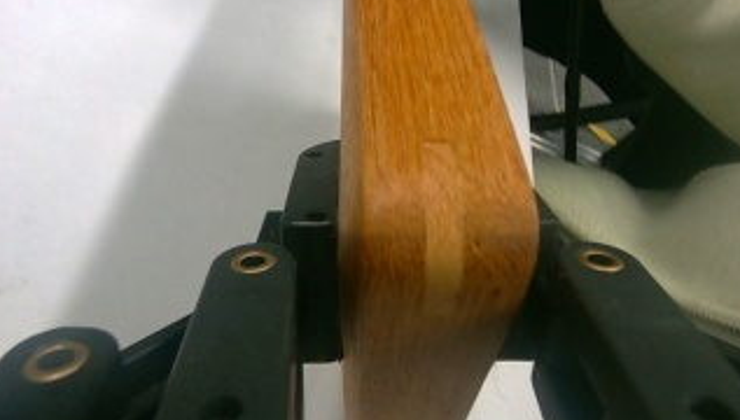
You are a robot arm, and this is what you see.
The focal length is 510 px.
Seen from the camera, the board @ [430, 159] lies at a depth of 0.07 m.
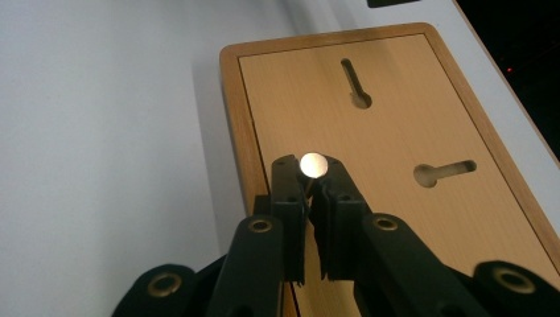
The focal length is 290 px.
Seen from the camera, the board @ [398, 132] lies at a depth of 0.12 m.
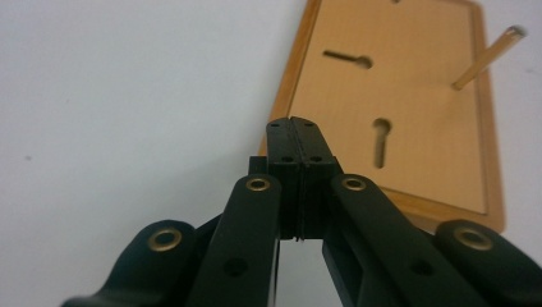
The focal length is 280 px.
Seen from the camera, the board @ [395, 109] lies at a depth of 0.16 m.
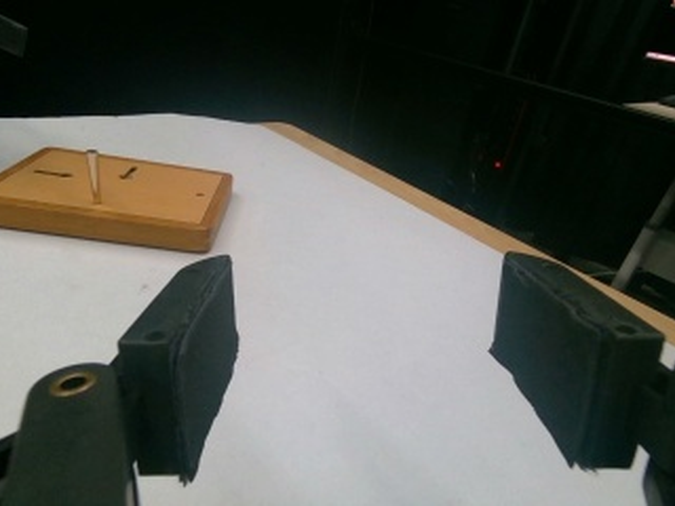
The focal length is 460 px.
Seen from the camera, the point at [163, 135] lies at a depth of 0.54 m.
